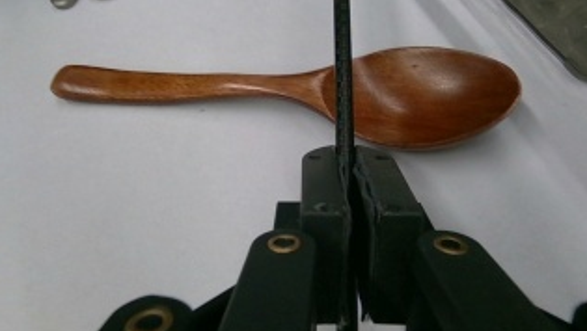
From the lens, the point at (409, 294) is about 0.071 meters away.
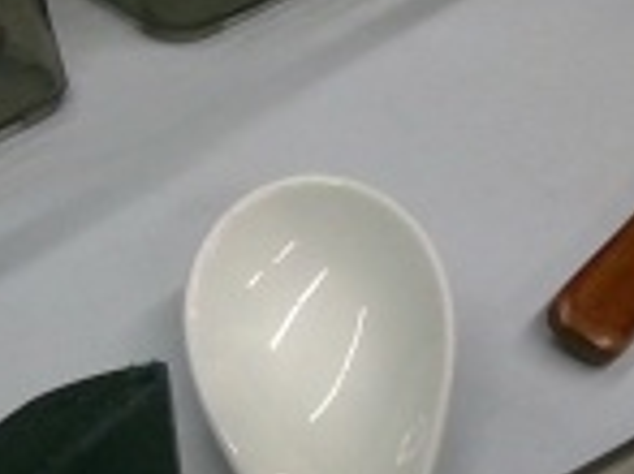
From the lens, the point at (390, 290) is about 0.160 meters away.
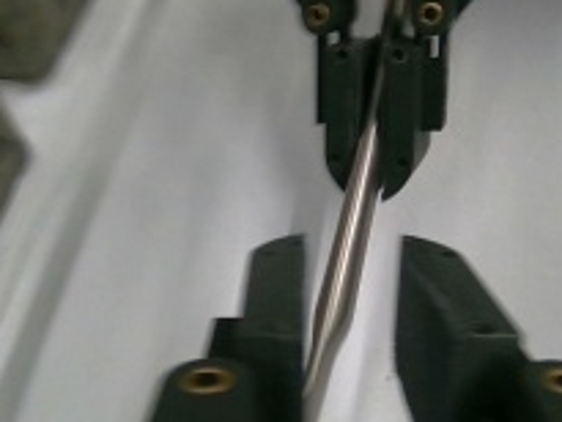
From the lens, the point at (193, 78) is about 0.233 meters away.
